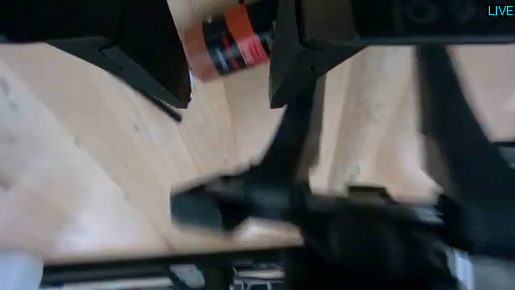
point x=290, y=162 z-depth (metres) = 0.108
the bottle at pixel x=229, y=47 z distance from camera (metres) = 0.140
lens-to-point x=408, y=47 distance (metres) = 0.181
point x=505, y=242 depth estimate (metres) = 0.082
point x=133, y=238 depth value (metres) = 0.395
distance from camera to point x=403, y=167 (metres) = 0.285
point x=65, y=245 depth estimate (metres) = 0.403
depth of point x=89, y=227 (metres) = 0.361
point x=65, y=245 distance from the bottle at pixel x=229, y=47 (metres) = 0.442
